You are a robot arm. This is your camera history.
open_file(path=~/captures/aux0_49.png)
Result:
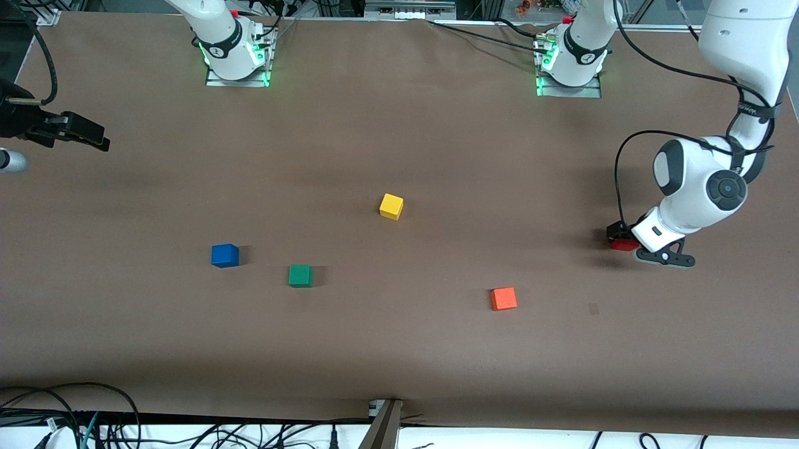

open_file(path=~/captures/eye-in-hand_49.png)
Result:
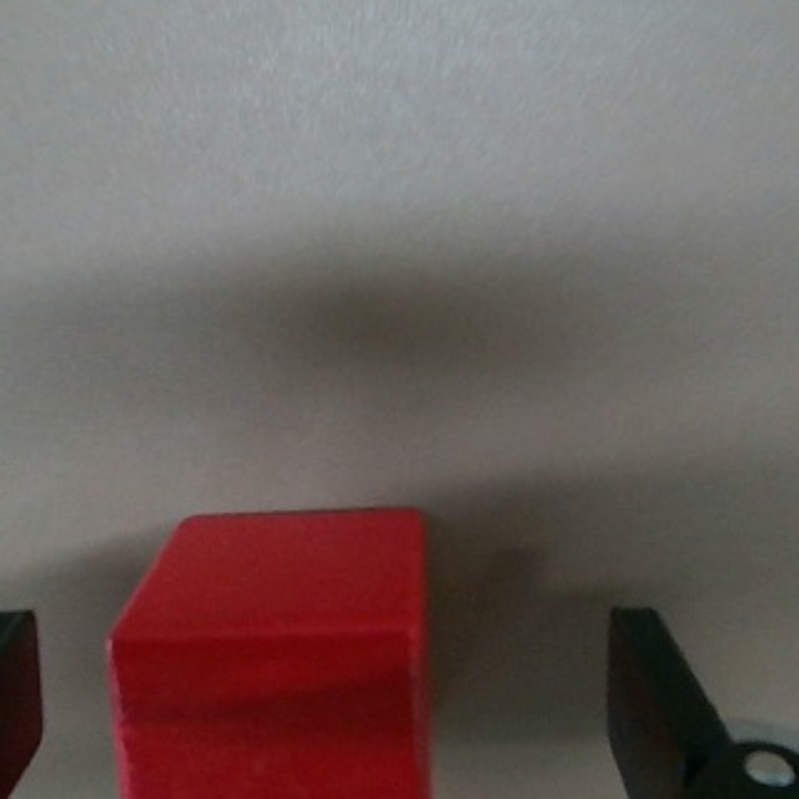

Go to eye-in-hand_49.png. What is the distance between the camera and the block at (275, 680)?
14.5 centimeters.
